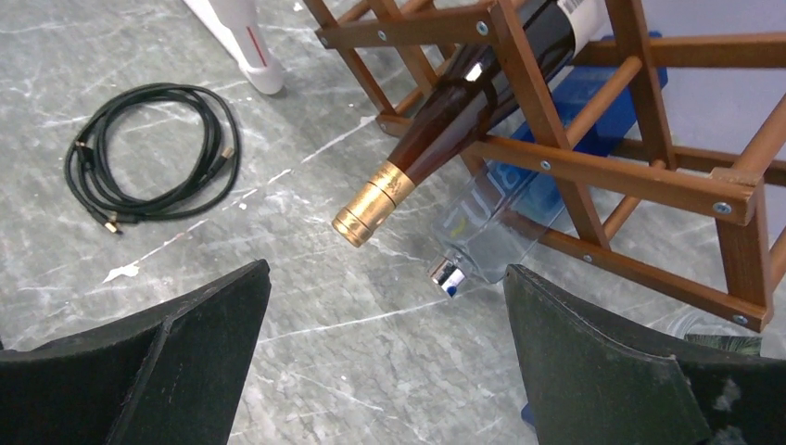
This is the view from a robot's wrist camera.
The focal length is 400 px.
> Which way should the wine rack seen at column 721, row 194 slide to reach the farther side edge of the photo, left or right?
left
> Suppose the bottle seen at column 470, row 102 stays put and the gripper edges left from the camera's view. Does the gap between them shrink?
no
